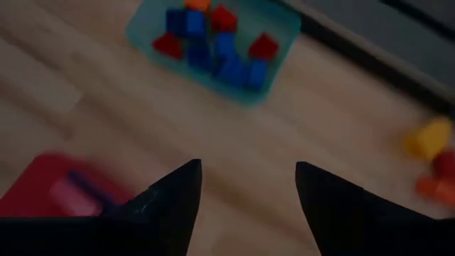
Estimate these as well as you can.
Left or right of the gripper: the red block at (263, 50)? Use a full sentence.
The side of the gripper that the red block at (263, 50) is on is the right.
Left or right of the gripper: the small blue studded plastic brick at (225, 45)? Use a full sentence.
The side of the gripper that the small blue studded plastic brick at (225, 45) is on is the left.
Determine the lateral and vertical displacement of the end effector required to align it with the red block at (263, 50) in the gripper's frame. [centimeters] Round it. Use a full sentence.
The in-plane displacement from the gripper axis to the red block at (263, 50) amounts to 3 cm right and 5 cm up.
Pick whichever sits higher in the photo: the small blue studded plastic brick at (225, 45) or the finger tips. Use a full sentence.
The small blue studded plastic brick at (225, 45) is higher in the photo.
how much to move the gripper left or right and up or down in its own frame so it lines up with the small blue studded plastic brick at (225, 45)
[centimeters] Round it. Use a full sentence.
The in-plane displacement from the gripper axis to the small blue studded plastic brick at (225, 45) amounts to 2 cm left and 5 cm up.
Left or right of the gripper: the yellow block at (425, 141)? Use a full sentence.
The side of the gripper that the yellow block at (425, 141) is on is the right.
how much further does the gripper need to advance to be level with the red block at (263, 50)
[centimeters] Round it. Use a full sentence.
Along where the gripper points, the separation between its tips and the red block at (263, 50) is 24 cm.
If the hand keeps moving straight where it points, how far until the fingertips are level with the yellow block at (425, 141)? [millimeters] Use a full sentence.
The yellow block at (425, 141) lies ahead of the gripper tips, along the gripper axis, by 180 mm.
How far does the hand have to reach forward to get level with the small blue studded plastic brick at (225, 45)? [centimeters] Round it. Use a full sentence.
For the fingertips to be even with the small blue studded plastic brick at (225, 45), the arm must advance 23 cm.
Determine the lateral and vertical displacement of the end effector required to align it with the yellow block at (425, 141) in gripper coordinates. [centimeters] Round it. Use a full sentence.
To line the gripper up with the yellow block at (425, 141) in its own frame, it should move 25 cm right and 6 cm down.
